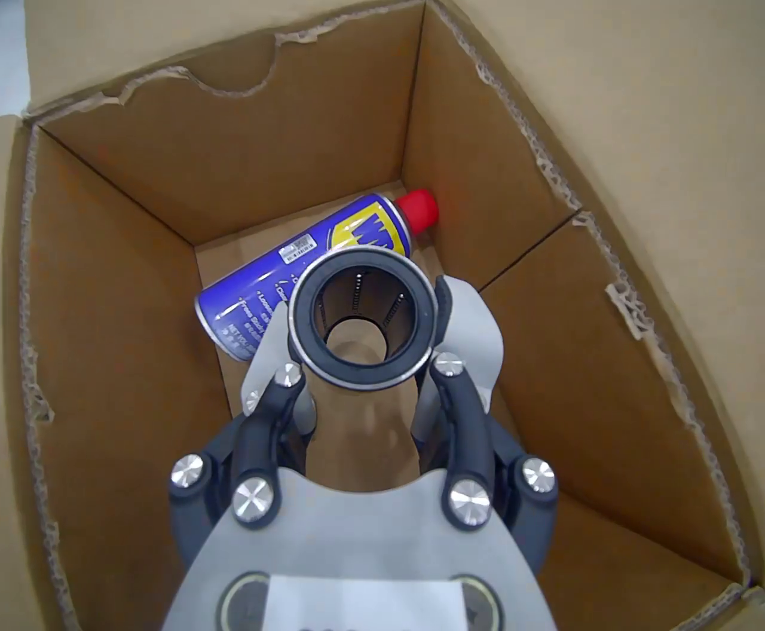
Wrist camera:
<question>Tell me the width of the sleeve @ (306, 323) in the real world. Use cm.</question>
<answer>5.1 cm</answer>
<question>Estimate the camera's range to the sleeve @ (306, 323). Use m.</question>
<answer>0.097 m</answer>
